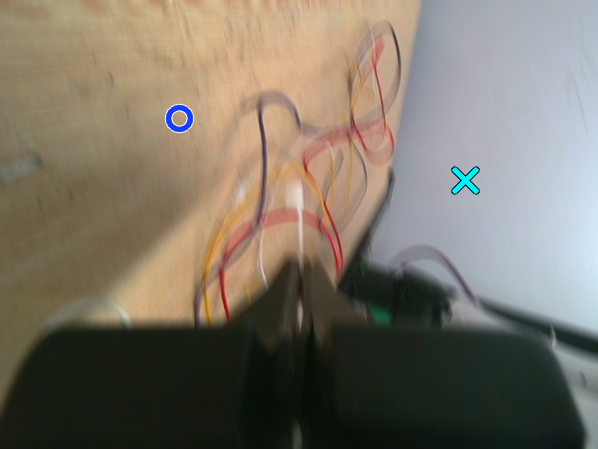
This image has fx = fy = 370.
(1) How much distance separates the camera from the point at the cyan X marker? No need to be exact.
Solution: 724 mm or so.
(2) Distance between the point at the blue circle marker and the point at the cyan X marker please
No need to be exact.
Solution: 705 mm
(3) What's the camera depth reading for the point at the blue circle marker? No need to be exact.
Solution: Looks like 128 mm.
